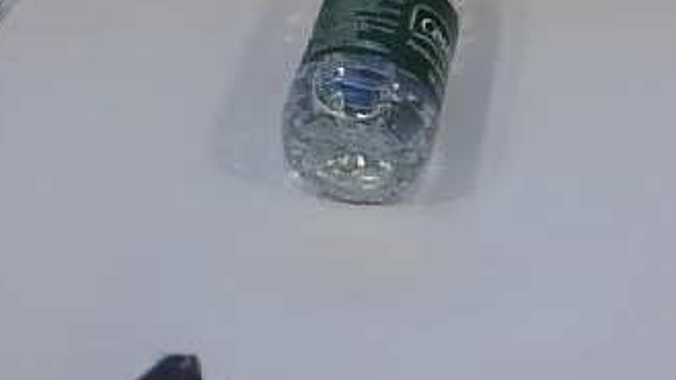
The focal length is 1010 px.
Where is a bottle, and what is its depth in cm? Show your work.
Position in the image: (364, 101)
Edge pixels: (316, 20), (453, 50)
Span in pixels = √((453 − 316)² + (50 − 20)²) = 140 px
Actual span ≈ 5.7 cm
Distance from the camera = focal length × actual span ÷ span in pixels = 1010 × 5.7 ÷ 140 = 41.1 cm
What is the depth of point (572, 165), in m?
0.429
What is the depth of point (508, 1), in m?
0.495
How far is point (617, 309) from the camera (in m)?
0.385
